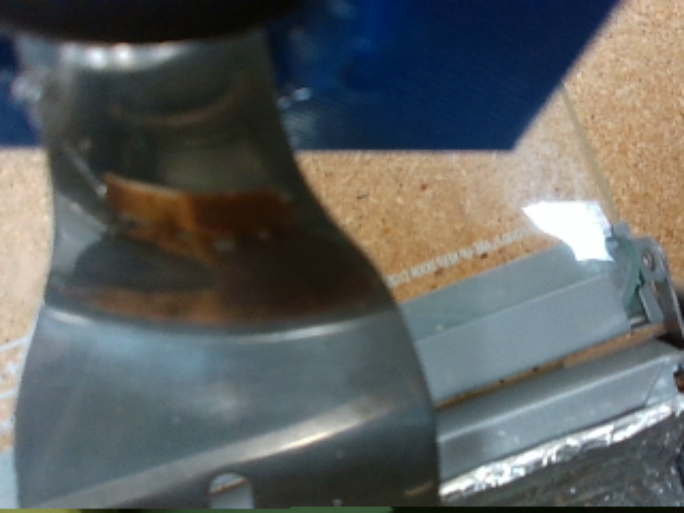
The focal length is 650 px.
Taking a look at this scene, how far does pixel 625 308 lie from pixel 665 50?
0.354ft

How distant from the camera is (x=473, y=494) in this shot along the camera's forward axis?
124 millimetres

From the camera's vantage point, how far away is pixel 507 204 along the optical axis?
0.209 m

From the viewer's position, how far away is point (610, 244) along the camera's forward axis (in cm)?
14.6

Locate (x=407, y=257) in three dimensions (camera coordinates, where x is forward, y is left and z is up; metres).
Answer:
(0.210, -0.018, -0.001)

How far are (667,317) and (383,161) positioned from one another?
0.099 m

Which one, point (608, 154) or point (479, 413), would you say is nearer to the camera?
point (479, 413)

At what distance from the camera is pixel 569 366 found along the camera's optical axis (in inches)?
5.56

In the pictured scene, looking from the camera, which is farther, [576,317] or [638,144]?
[638,144]

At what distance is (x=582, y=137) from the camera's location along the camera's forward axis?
209mm

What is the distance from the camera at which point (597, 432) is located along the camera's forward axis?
126 millimetres

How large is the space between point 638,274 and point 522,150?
3.00 inches

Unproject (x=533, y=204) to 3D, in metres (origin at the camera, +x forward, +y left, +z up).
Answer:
(0.210, -0.058, 0.016)

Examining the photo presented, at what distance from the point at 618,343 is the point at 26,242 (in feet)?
0.574

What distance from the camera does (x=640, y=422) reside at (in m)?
0.125

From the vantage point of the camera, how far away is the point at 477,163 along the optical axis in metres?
0.209

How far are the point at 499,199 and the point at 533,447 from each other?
100mm

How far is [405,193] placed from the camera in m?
0.209

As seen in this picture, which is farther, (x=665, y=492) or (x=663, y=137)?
(x=663, y=137)

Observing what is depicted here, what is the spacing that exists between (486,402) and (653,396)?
0.032 m

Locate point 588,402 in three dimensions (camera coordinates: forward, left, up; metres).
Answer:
(0.130, -0.047, -0.030)
